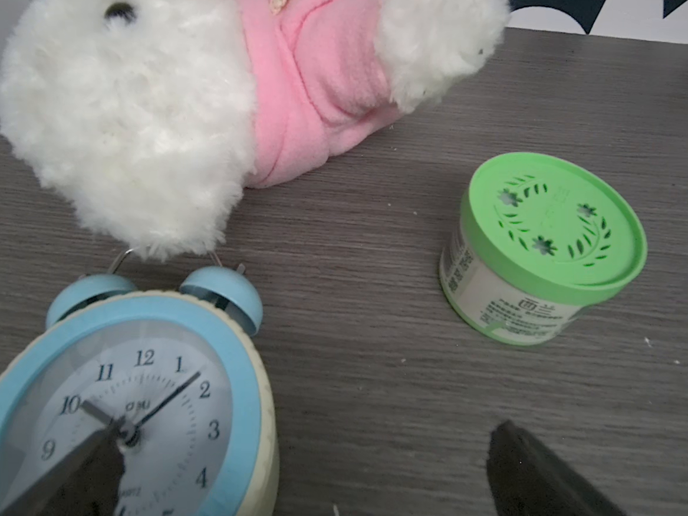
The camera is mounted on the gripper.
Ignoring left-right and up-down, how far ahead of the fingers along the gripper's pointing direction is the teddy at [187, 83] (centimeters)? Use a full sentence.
Projected onto the approach axis, the distance from the fingertips to the teddy at [187, 83] comes to 8.7 cm.
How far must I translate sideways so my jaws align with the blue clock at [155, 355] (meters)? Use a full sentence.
The left/right displacement of the blue clock at [155, 355] relative to the tool tip is 0.045 m left.
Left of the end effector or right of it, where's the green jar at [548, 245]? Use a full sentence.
Relative to the end effector, the green jar at [548, 245] falls on the right.
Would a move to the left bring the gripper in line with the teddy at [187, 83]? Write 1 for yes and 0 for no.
1
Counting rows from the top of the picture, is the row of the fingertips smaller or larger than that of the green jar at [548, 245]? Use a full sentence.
The row number is larger for the fingertips.
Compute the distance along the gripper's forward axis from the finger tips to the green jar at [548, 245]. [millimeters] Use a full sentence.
For the fingertips to be even with the green jar at [548, 245], the arm must advance 72 mm.
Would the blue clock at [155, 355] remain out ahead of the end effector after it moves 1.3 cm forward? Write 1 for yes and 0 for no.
1
